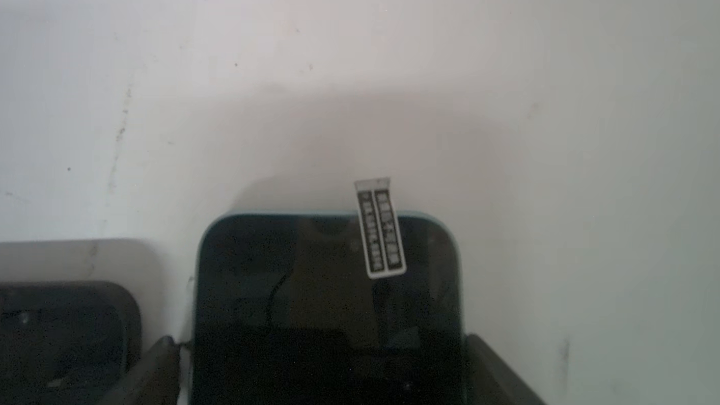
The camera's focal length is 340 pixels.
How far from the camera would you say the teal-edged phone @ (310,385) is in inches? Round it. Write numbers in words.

three inches

